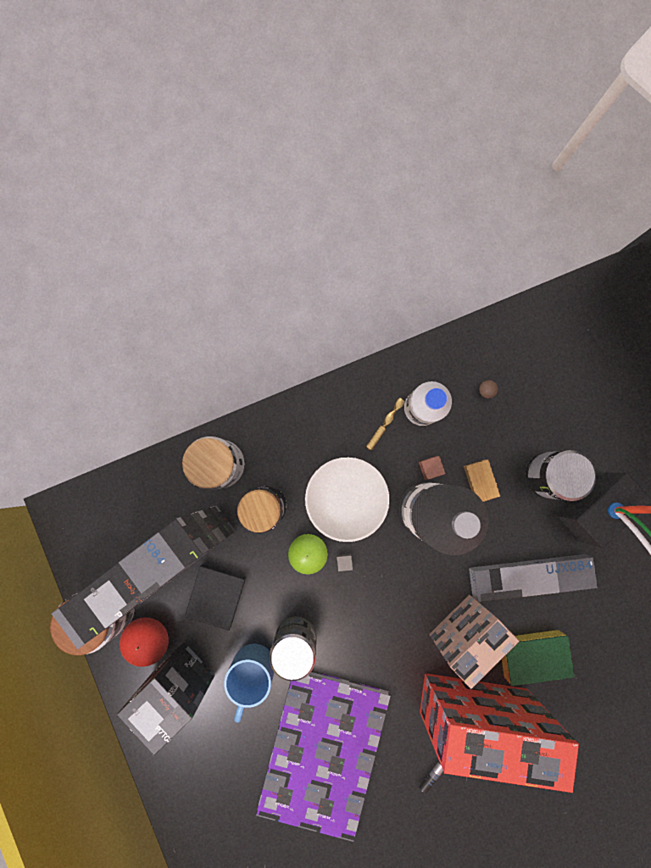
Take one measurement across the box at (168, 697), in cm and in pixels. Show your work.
True size ≈ 8.0 cm
Endpoints: (148, 677), (190, 720)
Size in pixels = √((190 − 148)² + (720 − 677)²) = 60 px
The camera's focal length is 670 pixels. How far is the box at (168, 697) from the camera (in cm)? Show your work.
Distance from the camera = focal length × true size ÷ size in pixels = 670 × 8.0 ÷ 60 = 89.3 cm
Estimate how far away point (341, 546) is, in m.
1.08
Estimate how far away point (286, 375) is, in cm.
181.5
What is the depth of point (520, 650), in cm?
102.8
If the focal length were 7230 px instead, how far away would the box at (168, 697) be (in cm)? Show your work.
Distance from the camera = focal length × true size ÷ size in pixels = 7230 × 8.0 ÷ 60 = 964.0 cm
